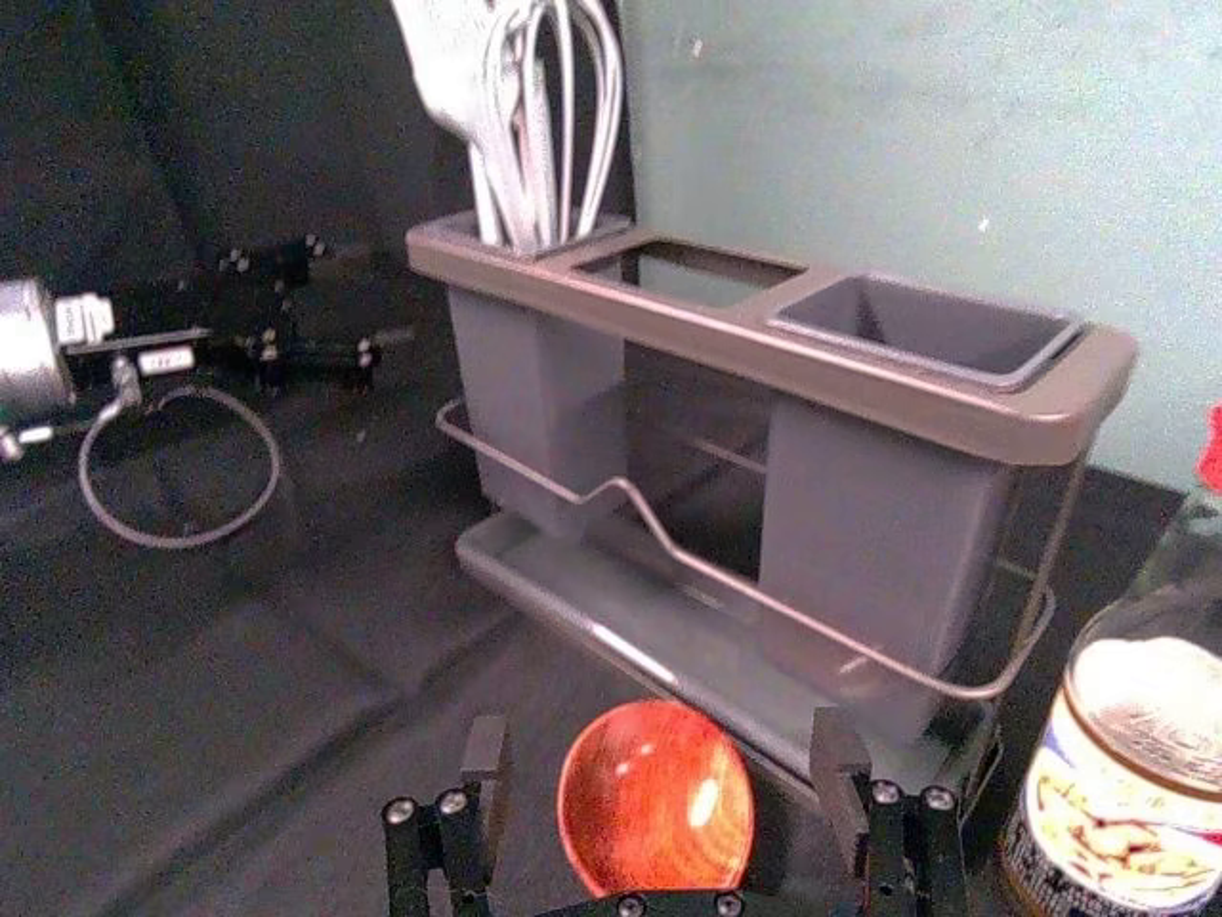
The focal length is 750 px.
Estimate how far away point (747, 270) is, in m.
0.252
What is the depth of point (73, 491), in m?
0.438
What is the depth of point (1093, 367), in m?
0.164
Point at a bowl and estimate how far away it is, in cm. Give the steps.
Position in the image: (655, 807)
Endpoints: (559, 803), (749, 791)
Span in pixels = √((749 − 559)² + (803 − 791)²) = 190 px
Physical span ≈ 6.1 cm
Distance from the camera = focal length × physical span / span in pixels = 750 × 6.1 / 190 = 24.1 cm
